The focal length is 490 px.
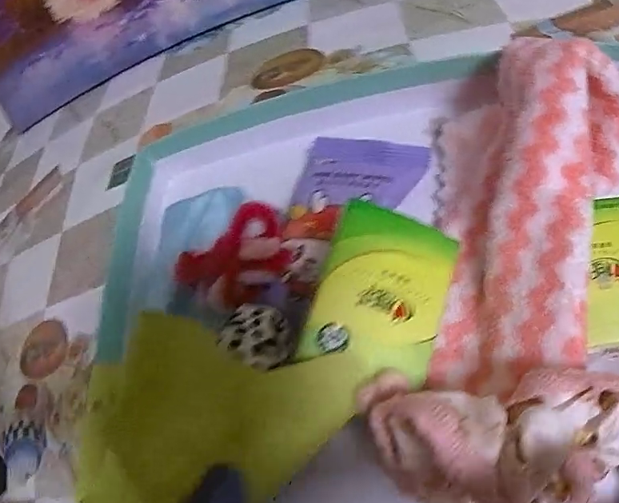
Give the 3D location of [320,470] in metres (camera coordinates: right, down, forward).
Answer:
(0.002, 0.085, 0.180)

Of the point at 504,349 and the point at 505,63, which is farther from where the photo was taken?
the point at 505,63

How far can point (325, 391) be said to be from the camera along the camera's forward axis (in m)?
0.152

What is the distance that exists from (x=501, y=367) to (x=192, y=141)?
210mm

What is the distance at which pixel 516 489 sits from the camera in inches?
4.59

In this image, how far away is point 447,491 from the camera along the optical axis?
0.139 m

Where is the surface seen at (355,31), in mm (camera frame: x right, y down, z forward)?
(24, -154, 320)

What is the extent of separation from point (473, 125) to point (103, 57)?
1.170 feet

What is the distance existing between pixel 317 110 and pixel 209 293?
120mm

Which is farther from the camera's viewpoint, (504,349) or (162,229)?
(162,229)

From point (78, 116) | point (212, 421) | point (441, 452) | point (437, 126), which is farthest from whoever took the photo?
point (78, 116)

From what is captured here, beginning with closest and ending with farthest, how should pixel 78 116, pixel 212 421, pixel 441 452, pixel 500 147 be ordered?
pixel 441 452
pixel 212 421
pixel 500 147
pixel 78 116

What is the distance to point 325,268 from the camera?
170mm

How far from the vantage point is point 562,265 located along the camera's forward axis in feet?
0.493

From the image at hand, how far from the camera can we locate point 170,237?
0.240m

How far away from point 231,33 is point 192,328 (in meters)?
0.296

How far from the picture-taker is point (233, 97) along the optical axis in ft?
1.063

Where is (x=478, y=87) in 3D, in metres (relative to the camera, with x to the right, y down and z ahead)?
(0.084, -0.089, 0.237)

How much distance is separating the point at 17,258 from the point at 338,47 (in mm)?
283

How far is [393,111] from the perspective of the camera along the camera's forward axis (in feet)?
0.849

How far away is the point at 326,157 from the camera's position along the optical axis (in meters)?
0.238

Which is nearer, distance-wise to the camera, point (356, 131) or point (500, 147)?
point (500, 147)

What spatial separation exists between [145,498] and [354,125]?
21.0 cm
